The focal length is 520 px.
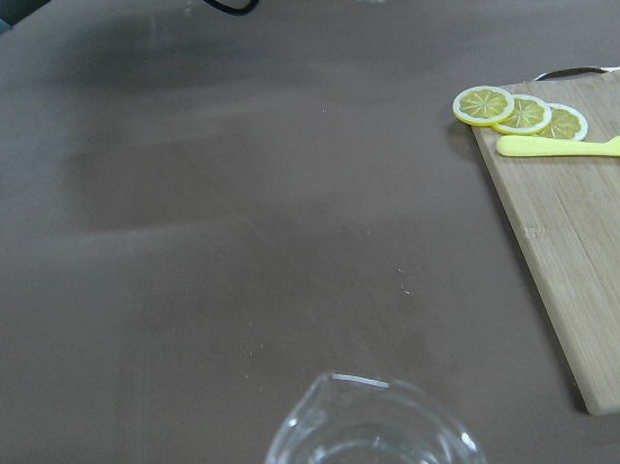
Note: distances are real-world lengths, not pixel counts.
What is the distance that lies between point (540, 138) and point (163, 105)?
1.322 ft

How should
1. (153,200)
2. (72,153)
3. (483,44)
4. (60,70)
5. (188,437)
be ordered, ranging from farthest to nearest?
1. (60,70)
2. (483,44)
3. (72,153)
4. (153,200)
5. (188,437)

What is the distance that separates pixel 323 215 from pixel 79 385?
243mm

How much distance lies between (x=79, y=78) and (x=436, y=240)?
482mm

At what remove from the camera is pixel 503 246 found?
437mm

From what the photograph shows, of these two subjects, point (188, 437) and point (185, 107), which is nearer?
point (188, 437)

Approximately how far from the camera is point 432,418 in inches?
14.08

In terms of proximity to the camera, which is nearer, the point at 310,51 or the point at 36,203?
the point at 36,203

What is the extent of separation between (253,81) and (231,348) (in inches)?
13.05

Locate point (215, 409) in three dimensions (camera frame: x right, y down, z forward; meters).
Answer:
(-0.069, 0.129, 0.382)

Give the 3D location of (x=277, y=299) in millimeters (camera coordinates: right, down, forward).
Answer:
(-27, 56, 431)

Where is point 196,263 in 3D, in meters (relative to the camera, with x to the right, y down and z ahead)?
(-0.100, 0.028, 0.461)

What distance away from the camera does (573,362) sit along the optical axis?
36.3 cm

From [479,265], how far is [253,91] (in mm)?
324

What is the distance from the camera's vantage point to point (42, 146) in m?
0.575

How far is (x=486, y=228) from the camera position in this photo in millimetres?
450

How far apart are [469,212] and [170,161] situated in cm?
30.3

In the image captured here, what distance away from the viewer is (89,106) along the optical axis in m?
0.609

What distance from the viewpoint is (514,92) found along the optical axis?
0.524m

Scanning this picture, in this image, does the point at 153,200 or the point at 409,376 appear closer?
the point at 409,376

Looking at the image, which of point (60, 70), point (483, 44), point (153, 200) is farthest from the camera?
point (60, 70)

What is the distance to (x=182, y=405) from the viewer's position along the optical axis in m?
0.386

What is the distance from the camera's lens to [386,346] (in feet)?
1.301
